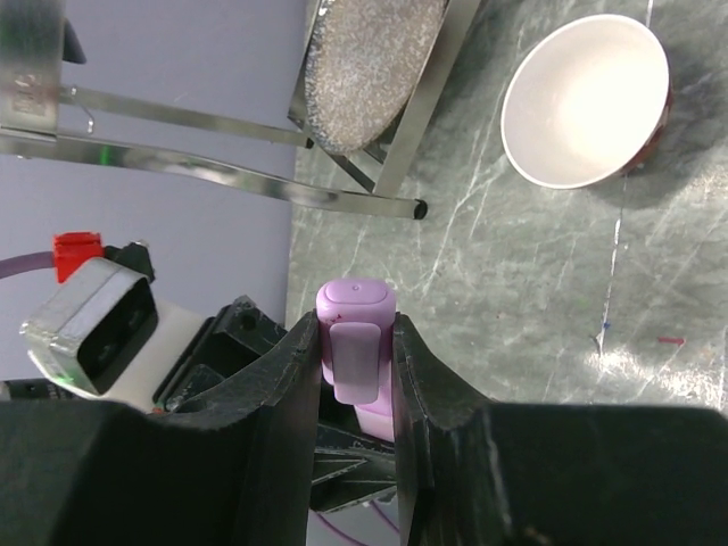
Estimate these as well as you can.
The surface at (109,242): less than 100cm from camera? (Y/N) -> Y
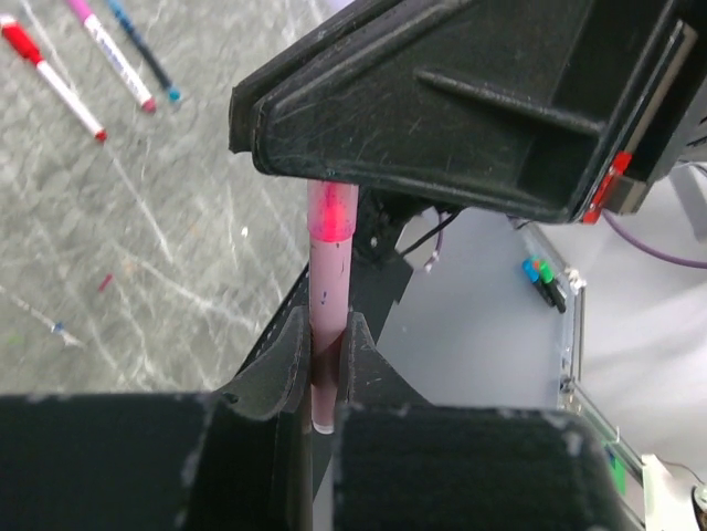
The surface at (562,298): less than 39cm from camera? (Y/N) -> N
